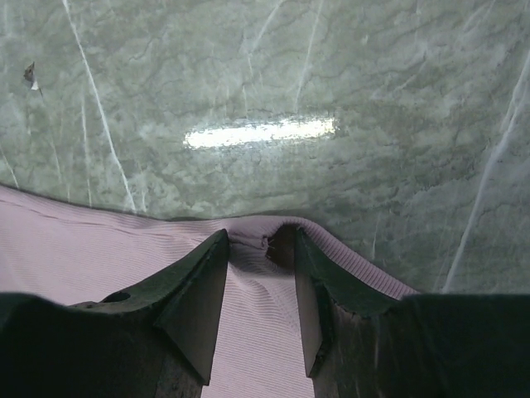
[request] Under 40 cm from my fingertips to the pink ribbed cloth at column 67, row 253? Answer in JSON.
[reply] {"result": true}
